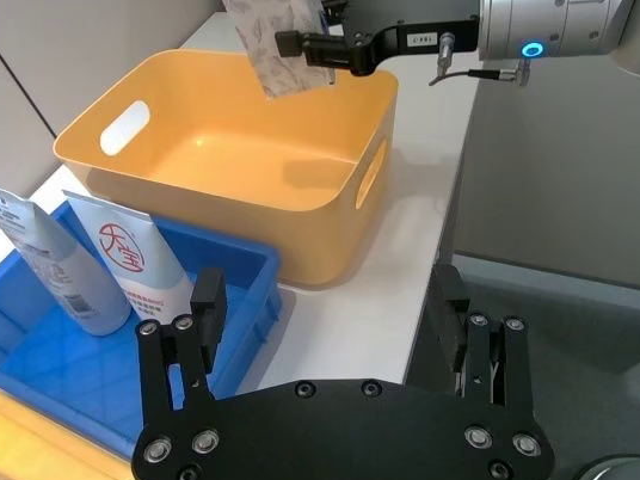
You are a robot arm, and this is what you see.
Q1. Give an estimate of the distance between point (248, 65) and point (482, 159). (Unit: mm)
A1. 680 millimeters.

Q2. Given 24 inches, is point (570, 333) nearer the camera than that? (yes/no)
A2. No.

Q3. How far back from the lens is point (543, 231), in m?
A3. 1.170 meters.

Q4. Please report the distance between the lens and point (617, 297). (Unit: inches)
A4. 51.3 inches.

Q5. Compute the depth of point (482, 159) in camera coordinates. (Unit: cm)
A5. 103.6 centimeters.

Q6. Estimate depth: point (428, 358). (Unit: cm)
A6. 118.7 centimeters.

